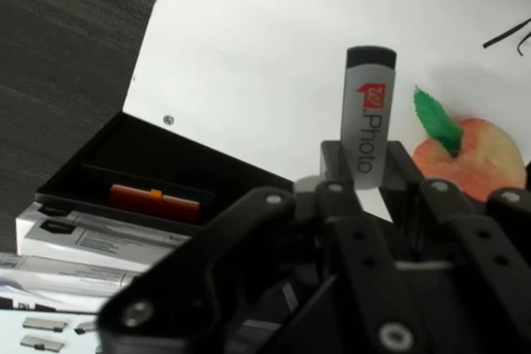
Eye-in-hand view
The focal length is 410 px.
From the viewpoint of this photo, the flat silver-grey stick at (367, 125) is 15.9 cm away.
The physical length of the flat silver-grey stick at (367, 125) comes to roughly 5.6 cm.
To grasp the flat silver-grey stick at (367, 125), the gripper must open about 1.8 cm.
